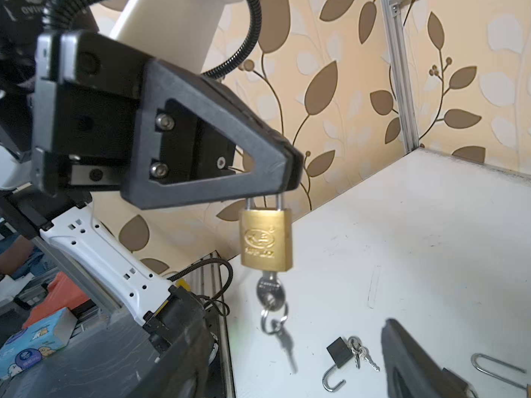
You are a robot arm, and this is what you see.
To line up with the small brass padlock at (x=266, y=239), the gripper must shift left.
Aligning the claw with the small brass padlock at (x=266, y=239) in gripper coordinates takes 11 millimeters left and 21 millimeters up.
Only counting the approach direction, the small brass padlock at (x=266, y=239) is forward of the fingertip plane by 26 millimeters.
